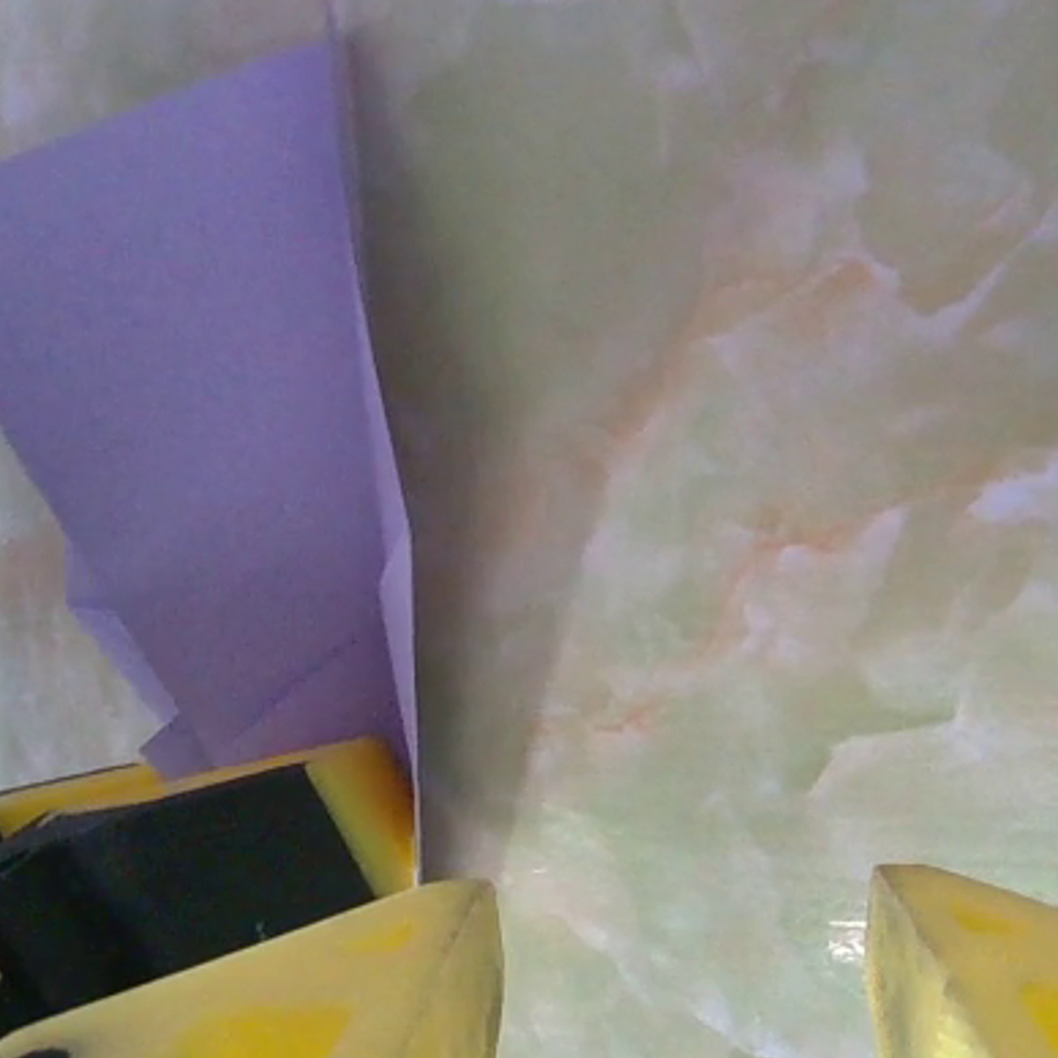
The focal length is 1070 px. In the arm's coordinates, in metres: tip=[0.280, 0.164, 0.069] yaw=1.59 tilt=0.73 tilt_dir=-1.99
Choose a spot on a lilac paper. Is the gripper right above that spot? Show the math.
Lilac paper: at (137, 284)
Going straight down, the gripper lands at: (967, 727)
Gap right in the image ≈ -0.132 m
Gap up in the image ≈ 0.063 m
Image right, in the arm's axes = (cos(yaw), sin(yaw)) = (cos(1.59), sin(1.59)) = (-0.019, 1.000)
Image up, in the arm's axes = (-sin(yaw), cos(yaw)) = (-1.000, -0.019)
Move = gap right · image right + gap up · image up = -0.132 · (-0.019, 1.000) + 0.063 · (-1.000, -0.019) = (-0.060, -0.133) m
New position = tip + move = (0.280, 0.164) + (-0.060, -0.133) = (0.220, 0.031) m
Length of the move = √((-0.060)² + (-0.133)²) = 0.146 m
Lined up (within 0.02 m)? 0.146 ≥ 0.02, so no
